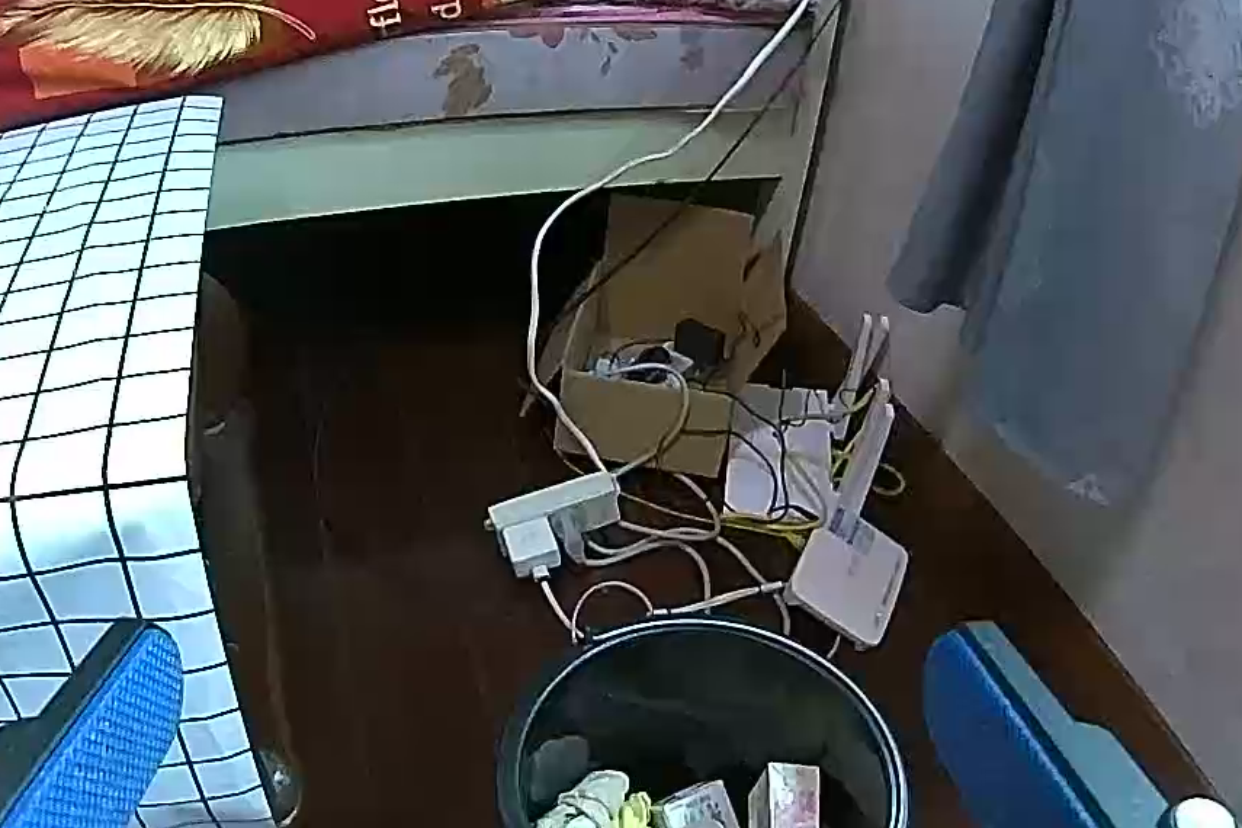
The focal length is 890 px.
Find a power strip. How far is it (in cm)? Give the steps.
Position in the image: (552, 514)
Opposite edges: (500, 547), (619, 506)
Span in the image = sqrt((619 - 500)**2 + (547 - 506)**2) = 126 px
Actual span ~ 13.2 cm
Depth = focal length * actual span / span in the image = 890 * 13.2 / 126 = 93.2 cm
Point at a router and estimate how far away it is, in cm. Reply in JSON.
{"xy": [847, 570], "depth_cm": 85.4}
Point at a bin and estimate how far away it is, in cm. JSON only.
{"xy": [875, 747], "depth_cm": 48.2}
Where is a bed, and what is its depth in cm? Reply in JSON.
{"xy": [135, 7], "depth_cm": 75.5}
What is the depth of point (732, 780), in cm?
61.1
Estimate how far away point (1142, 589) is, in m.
0.682
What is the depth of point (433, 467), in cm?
101.6
